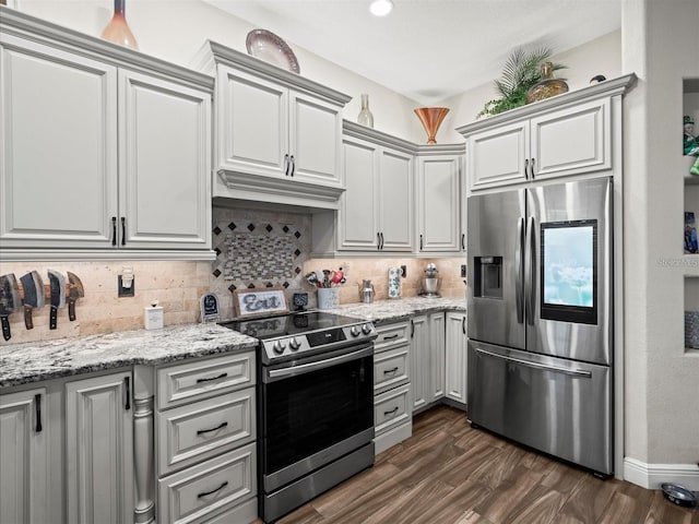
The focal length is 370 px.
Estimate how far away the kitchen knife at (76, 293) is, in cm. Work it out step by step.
Edge pixels: (73, 273), (73, 321)
Physical size across the line of sight ≈ 25.8 cm
Size in the image = 321 − 273 = 48 px
Distance from the camera = focal length × physical size ÷ size in the image = 370 × 25.8 ÷ 48 = 198.9 cm
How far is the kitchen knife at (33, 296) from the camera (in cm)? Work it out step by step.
Edge pixels: (26, 273), (33, 328)
Physical size across the line of sight ≈ 27.7 cm
Size in the image = √((33 − 26)² + (328 − 273)²) = 55 px
Distance from the camera = focal length × physical size ÷ size in the image = 370 × 27.7 ÷ 55 = 186.3 cm
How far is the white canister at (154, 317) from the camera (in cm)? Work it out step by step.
Edge pixels: (154, 304), (154, 330)
Physical size across the line of sight ≈ 15.2 cm
Size in the image = 330 − 304 = 26 px
Distance from the camera = focal length × physical size ÷ size in the image = 370 × 15.2 ÷ 26 = 216.3 cm
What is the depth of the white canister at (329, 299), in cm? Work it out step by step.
Edge pixels: (327, 287), (327, 309)
Physical size across the line of sight ≈ 18.4 cm
Size in the image = 309 − 287 = 22 px
Distance from the camera = focal length × physical size ÷ size in the image = 370 × 18.4 ÷ 22 = 309.5 cm
